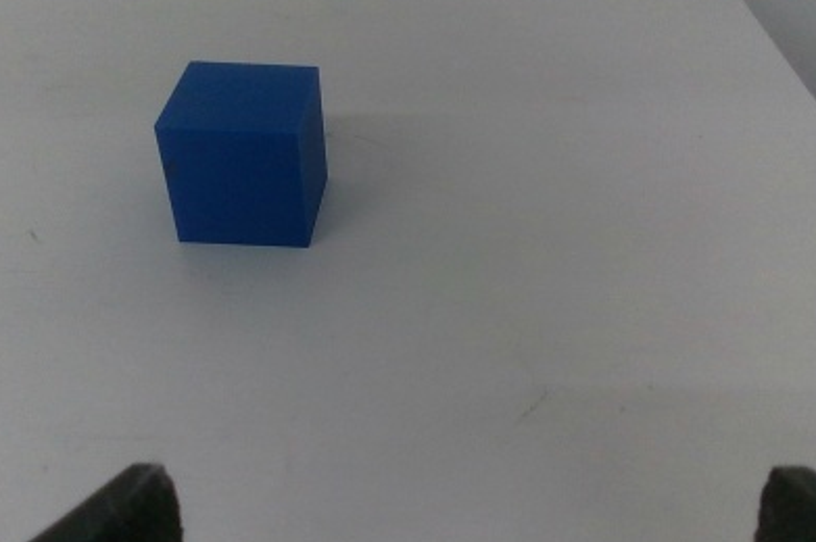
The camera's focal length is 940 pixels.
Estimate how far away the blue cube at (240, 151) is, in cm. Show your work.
Real size ~ 6.9 cm
Endpoints: (237, 242), (244, 65)
Apparent size = sqrt((244 - 237)**2 + (242 - 65)**2) = 177 px
Depth = focal length * real size / apparent size = 940 * 6.9 / 177 = 36.6 cm
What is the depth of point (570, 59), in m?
0.491
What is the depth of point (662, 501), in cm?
27.2
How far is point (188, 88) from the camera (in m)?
0.357
